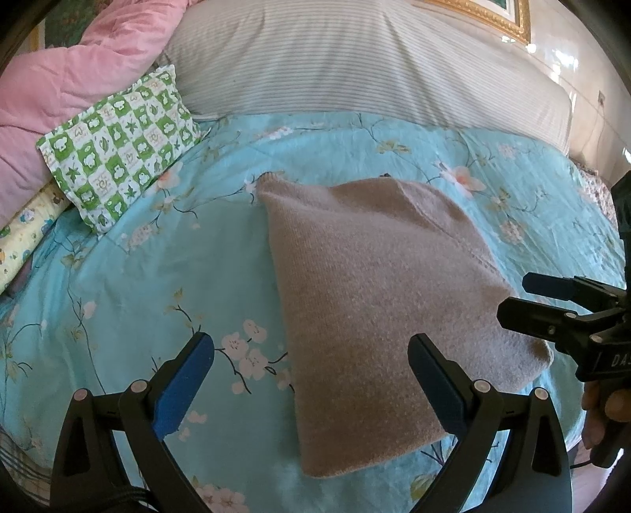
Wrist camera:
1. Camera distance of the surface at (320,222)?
Depth: 8.1 in.
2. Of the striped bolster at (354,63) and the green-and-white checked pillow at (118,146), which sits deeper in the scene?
The striped bolster, it's more distant.
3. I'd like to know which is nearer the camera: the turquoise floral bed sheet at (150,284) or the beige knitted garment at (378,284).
The beige knitted garment is nearer the lens.
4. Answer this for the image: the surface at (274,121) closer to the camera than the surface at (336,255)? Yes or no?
no
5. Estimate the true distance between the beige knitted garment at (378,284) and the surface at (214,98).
~22.2 in
